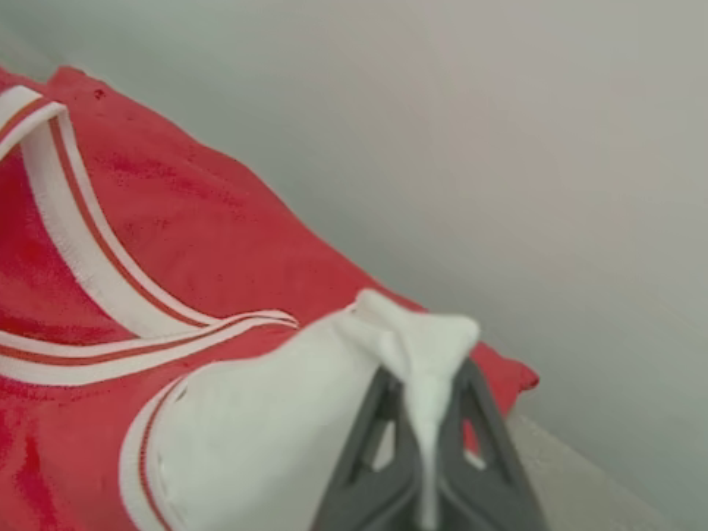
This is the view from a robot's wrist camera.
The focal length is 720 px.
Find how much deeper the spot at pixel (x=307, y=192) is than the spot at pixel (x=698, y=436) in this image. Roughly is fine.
11 cm
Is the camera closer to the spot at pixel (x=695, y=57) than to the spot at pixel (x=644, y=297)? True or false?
True
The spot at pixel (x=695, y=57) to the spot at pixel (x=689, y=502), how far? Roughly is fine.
31 cm
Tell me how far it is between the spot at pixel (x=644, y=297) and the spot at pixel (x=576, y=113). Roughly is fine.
12 cm
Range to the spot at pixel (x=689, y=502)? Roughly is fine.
47 cm
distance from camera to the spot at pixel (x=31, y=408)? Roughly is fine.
26 cm
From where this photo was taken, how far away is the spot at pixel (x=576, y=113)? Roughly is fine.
40 cm
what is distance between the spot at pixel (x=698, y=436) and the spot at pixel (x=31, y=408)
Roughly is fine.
40 cm
